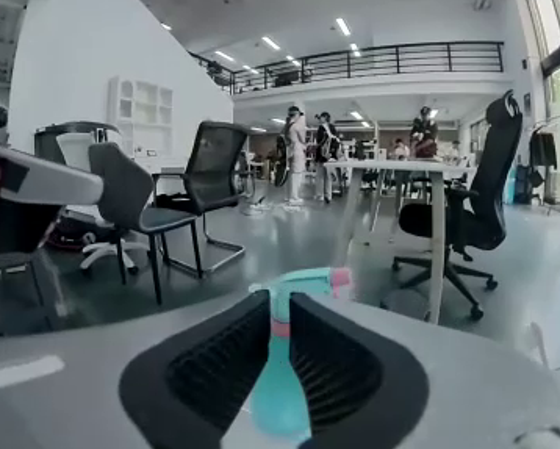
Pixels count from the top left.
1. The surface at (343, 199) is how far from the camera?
160.4 in
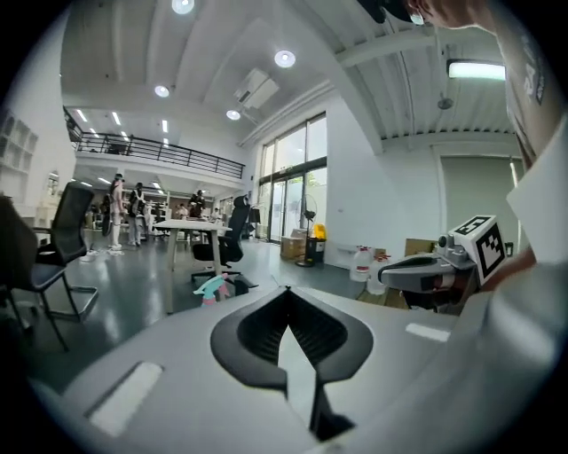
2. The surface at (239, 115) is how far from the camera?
158.3 in
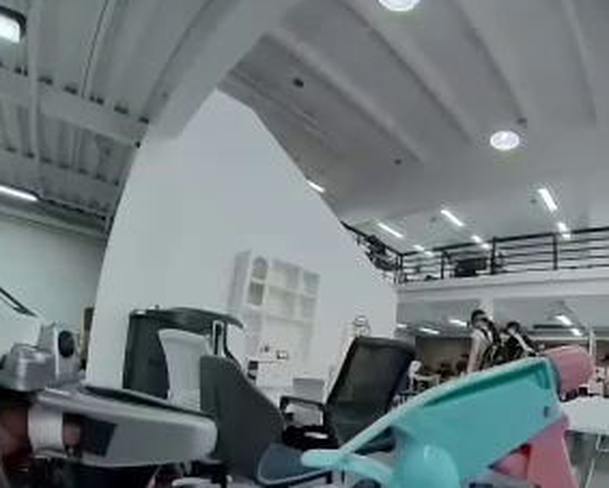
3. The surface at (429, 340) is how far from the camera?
286.1 in
